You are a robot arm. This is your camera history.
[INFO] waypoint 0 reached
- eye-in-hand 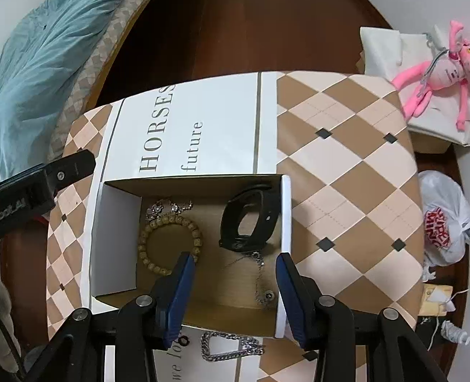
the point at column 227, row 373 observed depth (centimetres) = 18.8
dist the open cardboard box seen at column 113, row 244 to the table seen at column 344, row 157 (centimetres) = 26.6
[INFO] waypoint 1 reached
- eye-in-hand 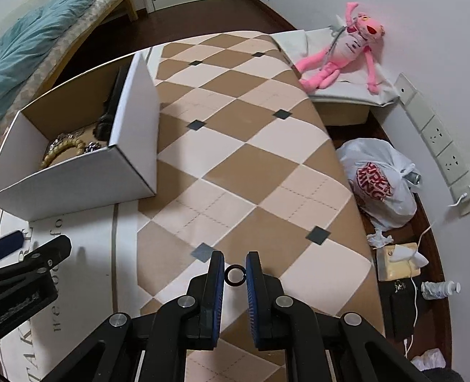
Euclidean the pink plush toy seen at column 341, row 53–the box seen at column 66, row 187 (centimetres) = 78.7
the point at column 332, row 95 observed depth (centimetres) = 56.8
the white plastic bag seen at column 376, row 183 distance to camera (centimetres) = 46.0
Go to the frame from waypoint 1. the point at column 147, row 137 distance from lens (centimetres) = 17.2
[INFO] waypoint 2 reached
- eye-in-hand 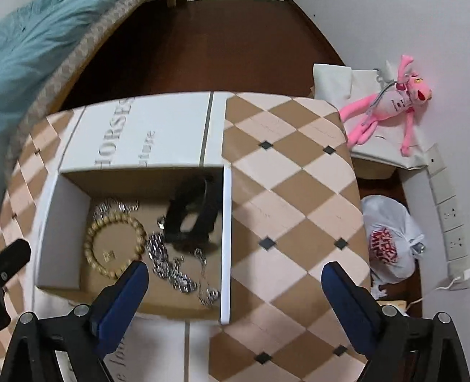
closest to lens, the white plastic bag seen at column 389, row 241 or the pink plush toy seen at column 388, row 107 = white plastic bag
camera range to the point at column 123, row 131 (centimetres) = 28.4
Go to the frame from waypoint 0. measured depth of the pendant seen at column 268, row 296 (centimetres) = 20.3
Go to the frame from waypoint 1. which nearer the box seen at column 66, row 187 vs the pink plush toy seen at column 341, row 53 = box
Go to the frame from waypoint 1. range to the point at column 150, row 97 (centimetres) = 18.7
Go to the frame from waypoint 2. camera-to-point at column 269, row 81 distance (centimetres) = 99.2
